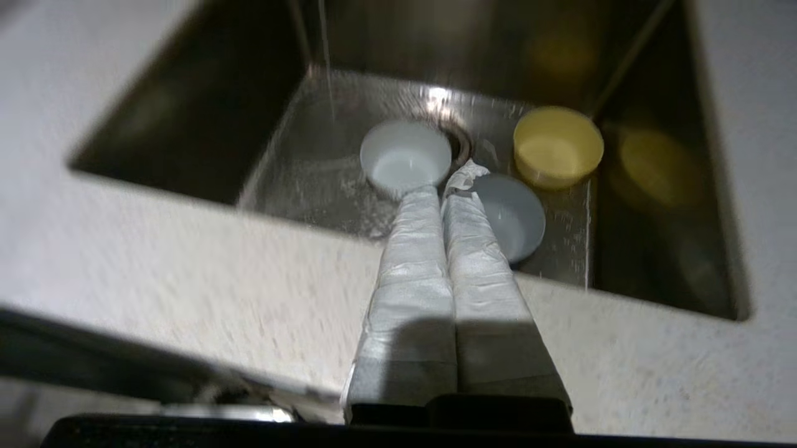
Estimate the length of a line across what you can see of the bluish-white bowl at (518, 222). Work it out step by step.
Actual span ~ 11.9 cm
Opposite edges: (493, 173), (534, 252)
Apparent span = sqrt((534 - 493)**2 + (252 - 173)**2) = 89 px
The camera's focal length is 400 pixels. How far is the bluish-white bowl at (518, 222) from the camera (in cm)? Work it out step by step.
Distance from the camera = focal length * actual span / apparent span = 400 * 11.9 / 89 = 53.5 cm
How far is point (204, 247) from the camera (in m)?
0.268
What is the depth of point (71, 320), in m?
0.245
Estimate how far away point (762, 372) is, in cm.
23.5
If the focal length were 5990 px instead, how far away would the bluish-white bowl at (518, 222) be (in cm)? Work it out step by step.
Distance from the camera = focal length * actual span / apparent span = 5990 * 11.9 / 89 = 800.9 cm
